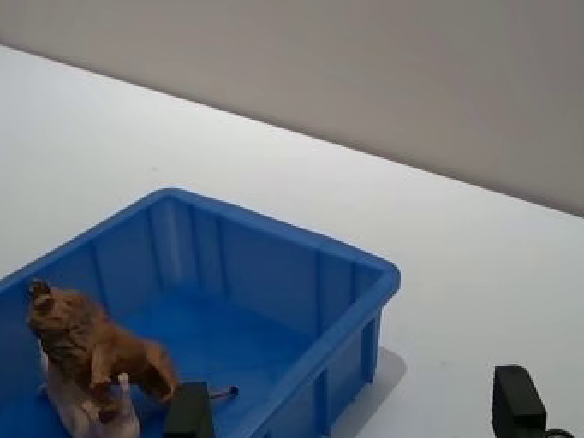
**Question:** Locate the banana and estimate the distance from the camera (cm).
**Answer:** This image doesn't seem to have a banana in it.

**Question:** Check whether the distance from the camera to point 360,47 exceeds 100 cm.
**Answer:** No

